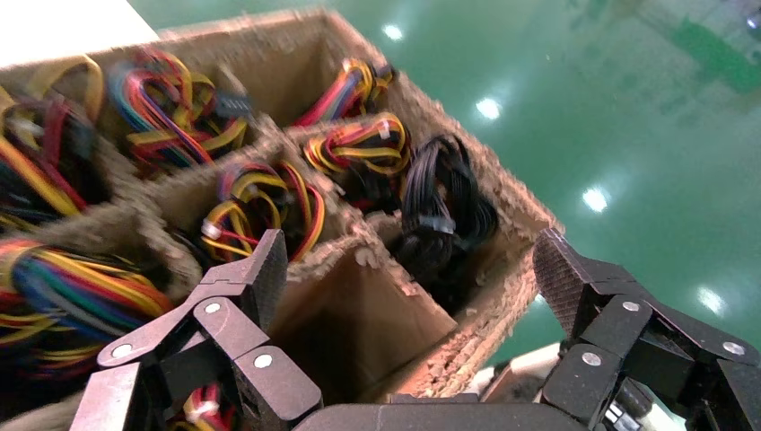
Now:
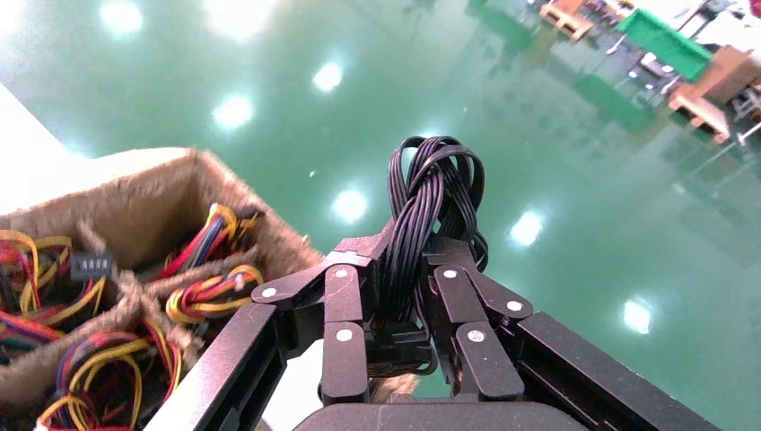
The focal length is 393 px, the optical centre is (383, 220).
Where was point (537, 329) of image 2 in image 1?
on the gripper
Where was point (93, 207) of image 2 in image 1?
[234, 51]
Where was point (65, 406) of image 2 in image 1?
[230, 214]
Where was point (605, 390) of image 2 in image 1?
on the gripper
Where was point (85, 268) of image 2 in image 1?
[230, 107]
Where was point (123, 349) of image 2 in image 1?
[273, 180]
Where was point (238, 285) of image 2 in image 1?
[384, 132]
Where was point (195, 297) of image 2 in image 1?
[339, 141]
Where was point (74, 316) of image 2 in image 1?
[221, 150]
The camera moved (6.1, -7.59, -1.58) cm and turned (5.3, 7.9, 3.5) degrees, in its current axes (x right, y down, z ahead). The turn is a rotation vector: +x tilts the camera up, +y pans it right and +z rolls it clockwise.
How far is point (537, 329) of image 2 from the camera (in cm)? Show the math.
Same point in image 1: it moves with the camera, so can't triangulate
Depth by eye ≈ 9.3 cm
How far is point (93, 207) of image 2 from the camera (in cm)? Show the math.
Same point in image 1: (234, 51)
Lens distortion: small
Without the rotation = (234, 51) rotated by (-5.3, -7.9, -3.5) degrees = (165, 94)
Disparity in y = 94 - 207 = -113 px
Pixels from centre = 94 - 220 = -126 px
Depth = (focal length * move down - pixels from centre * move ahead) / disparity = (393 * (-7.59) - (-126) * (-1.58)) / (-113) = (-2982.87 - 199.08) / (-113) = -3181.95 / (-113) = 28.2 cm
